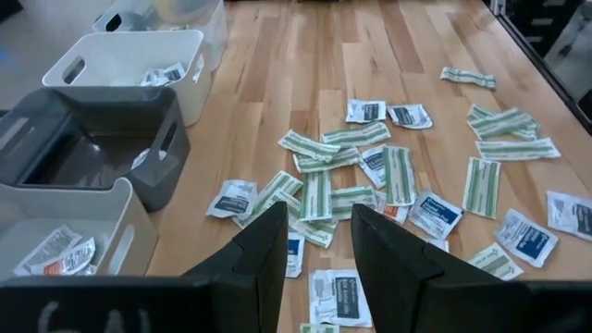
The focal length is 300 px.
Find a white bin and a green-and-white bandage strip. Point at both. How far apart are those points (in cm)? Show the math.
White bin: pixel (109, 59), depth ~ 48.6 cm
Green-and-white bandage strip: pixel (364, 135), depth ~ 40.9 cm
Difference across the image ~ 42.2 cm
Depth difference = 48.6 - 40.9 = 7.7 cm
Total distance = sqrt(difference across the image**2 + depth difference**2) = sqrt(42.2**2 + 7.7**2) = 42.9 cm
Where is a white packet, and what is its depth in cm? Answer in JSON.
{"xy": [527, 240], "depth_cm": 30.5}
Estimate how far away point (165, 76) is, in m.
0.482
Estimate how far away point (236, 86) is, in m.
0.494
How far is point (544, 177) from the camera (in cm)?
35.3
